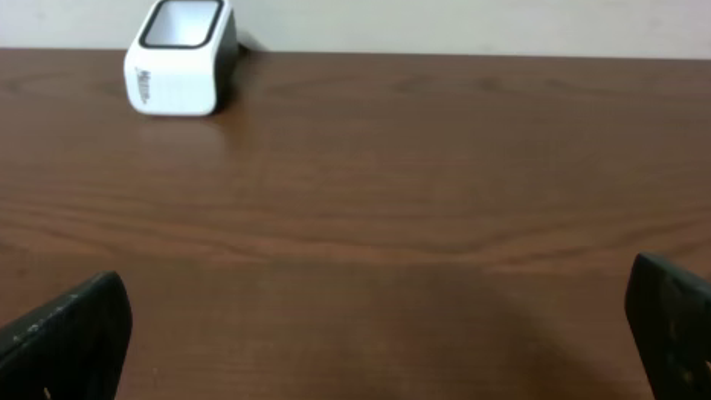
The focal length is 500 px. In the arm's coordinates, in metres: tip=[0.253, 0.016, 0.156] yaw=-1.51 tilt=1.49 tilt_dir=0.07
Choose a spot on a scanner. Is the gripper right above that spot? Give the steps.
Scanner: at (180, 55)
Spot straight below the gripper: below the image
Offset right in the image ≈ -0.177 m
Offset up in the image ≈ 0.365 m
Image right, in the arm's axes = (cos(yaw), sin(yaw)) = (cos(-1.51), sin(-1.51)) = (0.061, -0.998)
Image up, in the arm's axes = (-sin(yaw), cos(yaw)) = (0.998, 0.061)
Move = offset right × image right + offset up × image up = -0.177 × (0.061, -0.998) + 0.365 × (0.998, 0.061) = (0.353, 0.199) m
Goal = tip + move = (0.253, 0.016) + (0.353, 0.199) = (0.606, 0.215) m
Distance to move = √(0.353² + 0.199²) = 0.405 m
Lined up (within 0.02 m)? 0.405 ≥ 0.02, so no
